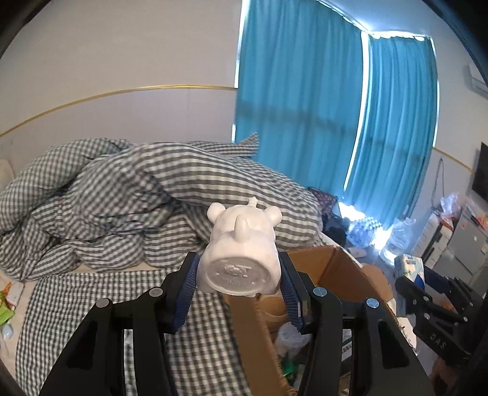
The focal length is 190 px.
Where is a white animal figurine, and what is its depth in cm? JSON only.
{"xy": [239, 261], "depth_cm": 8.5}
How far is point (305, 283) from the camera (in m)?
0.083
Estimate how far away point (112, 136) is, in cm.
100.7
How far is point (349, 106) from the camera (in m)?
1.555
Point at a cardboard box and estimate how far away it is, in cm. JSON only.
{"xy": [331, 268], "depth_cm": 42.6}
